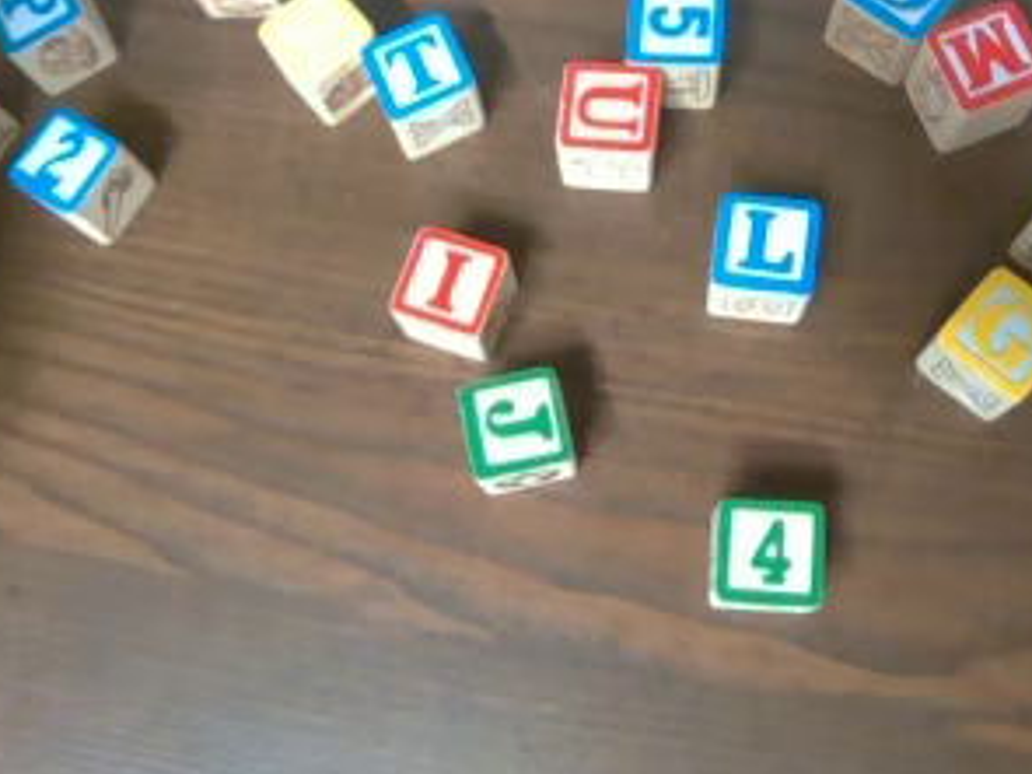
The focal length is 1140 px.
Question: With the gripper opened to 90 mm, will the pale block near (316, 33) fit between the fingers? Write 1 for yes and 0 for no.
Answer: 1

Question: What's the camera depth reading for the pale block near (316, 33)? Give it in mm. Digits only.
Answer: 372

